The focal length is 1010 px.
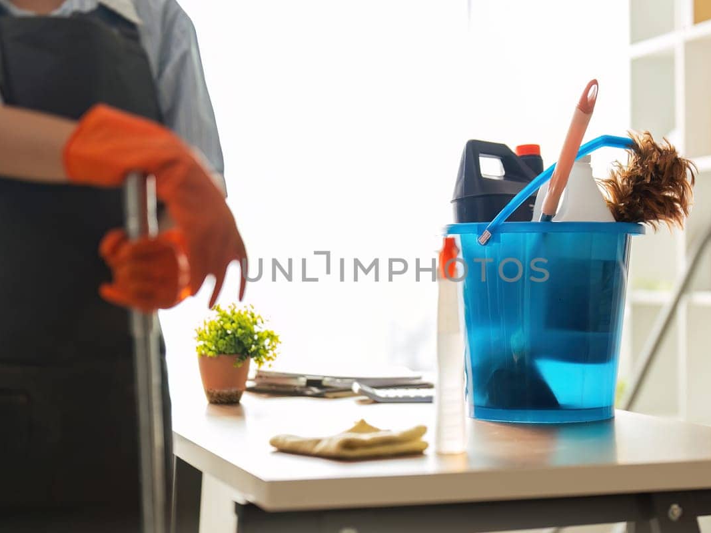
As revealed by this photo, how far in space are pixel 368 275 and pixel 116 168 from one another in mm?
2355

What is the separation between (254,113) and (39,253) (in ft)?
6.32

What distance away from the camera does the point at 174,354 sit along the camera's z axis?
2758 millimetres

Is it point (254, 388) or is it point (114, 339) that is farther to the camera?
point (254, 388)

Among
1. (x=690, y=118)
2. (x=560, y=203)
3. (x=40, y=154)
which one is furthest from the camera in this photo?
(x=690, y=118)

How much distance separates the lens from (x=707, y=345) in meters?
2.87

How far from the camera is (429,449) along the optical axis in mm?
1058

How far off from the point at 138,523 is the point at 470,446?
354mm

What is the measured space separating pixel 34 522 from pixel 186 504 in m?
0.52

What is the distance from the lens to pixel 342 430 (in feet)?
4.04

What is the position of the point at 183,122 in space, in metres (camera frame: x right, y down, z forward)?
(-0.19, -0.16, 1.13)

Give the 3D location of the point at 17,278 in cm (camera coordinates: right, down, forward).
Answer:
(-32, 1, 97)

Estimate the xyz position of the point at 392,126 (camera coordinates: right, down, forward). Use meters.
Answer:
(0.11, -0.43, 3.08)

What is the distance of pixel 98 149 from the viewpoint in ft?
2.43

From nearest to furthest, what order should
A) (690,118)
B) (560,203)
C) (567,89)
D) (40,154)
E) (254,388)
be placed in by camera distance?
(40,154)
(560,203)
(254,388)
(690,118)
(567,89)

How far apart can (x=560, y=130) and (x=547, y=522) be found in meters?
2.51

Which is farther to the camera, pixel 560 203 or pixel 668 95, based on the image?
pixel 668 95

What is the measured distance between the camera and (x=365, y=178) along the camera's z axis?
9.95 ft

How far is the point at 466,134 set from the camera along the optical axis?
10.5ft

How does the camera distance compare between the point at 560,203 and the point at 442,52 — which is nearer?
the point at 560,203

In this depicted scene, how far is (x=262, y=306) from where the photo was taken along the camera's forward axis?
291 centimetres

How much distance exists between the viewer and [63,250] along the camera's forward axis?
99 cm

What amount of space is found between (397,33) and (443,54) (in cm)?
17
